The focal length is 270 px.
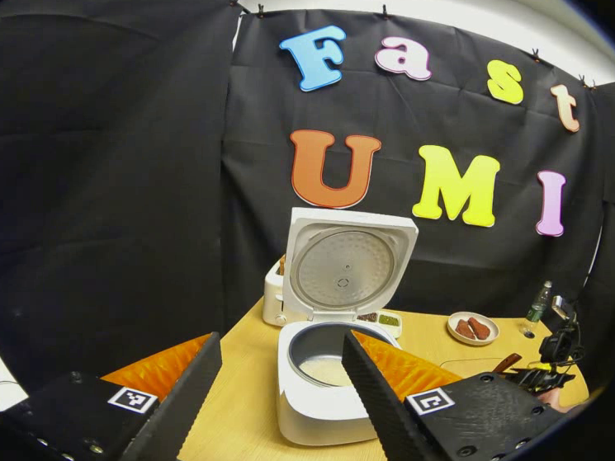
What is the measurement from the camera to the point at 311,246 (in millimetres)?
413

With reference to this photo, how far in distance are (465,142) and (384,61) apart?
0.444 metres

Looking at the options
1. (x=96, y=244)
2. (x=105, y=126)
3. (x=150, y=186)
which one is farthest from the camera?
(x=150, y=186)

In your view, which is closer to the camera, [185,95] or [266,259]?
[185,95]

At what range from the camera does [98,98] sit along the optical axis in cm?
42.5

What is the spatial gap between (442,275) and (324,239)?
2.189 ft

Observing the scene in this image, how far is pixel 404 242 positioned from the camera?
0.429 m

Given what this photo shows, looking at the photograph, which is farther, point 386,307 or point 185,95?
point 386,307

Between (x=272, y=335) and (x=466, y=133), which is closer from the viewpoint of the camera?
(x=272, y=335)

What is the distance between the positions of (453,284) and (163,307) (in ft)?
3.382

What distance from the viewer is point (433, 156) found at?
80.6 centimetres

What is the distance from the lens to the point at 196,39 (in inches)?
23.67

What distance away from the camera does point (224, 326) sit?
40.71 inches

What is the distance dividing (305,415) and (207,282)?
0.787 m

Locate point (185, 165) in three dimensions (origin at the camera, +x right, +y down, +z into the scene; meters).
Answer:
(-0.383, -0.232, 0.741)

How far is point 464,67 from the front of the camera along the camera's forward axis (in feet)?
2.243

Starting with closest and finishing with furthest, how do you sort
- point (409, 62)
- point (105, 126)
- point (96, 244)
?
point (105, 126)
point (96, 244)
point (409, 62)

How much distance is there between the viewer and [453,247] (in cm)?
84.1

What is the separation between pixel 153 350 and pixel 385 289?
2.662 feet

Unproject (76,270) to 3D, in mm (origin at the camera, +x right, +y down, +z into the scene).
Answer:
(-599, 126, 482)

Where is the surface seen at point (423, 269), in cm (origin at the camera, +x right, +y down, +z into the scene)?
(41.2, 15.7, 86.5)

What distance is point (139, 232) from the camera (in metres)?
0.647

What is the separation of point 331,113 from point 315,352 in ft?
2.716
